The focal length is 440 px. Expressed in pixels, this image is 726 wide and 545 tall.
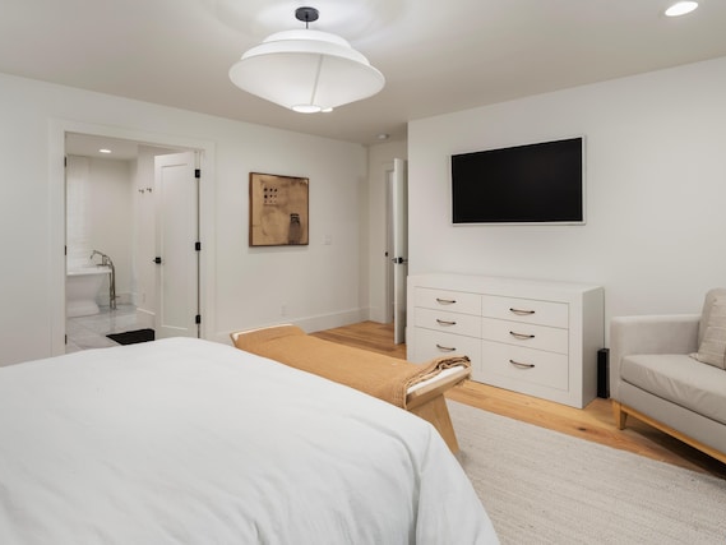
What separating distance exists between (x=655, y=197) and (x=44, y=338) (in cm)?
482

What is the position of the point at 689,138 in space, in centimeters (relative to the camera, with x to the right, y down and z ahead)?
(228, -94, 317)

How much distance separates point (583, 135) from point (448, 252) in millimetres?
1559

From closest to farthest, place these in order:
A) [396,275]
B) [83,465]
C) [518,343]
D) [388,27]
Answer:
[83,465] < [388,27] < [518,343] < [396,275]

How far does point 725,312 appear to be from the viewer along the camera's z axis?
2.52m

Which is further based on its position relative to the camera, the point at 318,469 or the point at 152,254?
the point at 152,254

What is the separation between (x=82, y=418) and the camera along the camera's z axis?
1276 mm

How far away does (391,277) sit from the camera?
5981mm

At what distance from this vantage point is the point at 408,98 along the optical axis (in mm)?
3852

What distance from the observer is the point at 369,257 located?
6.13 metres

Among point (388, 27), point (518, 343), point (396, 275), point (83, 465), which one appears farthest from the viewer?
point (396, 275)

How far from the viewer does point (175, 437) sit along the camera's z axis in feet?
3.79

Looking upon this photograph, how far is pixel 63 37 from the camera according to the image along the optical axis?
2617 millimetres

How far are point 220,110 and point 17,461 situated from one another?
378 cm

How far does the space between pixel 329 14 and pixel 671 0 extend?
1.72 m

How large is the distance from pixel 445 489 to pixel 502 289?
8.29ft

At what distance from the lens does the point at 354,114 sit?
4.33 m

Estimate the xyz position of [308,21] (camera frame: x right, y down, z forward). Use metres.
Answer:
(-0.30, -1.37, 2.41)

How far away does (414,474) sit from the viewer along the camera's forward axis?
1.21 meters

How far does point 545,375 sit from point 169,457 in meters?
2.93

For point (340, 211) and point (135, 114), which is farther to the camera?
point (340, 211)

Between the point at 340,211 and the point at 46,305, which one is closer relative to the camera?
the point at 46,305

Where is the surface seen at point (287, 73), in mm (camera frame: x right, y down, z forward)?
(-344, -906, 2015)
